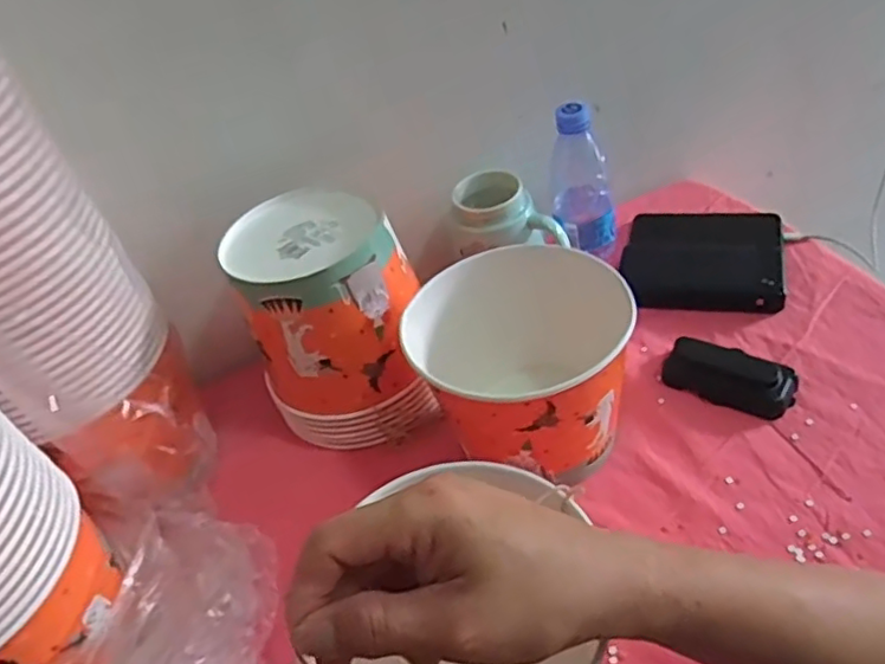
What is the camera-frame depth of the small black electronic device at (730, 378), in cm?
59.4
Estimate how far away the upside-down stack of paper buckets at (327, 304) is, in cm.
59.4
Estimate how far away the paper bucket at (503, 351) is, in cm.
54.9
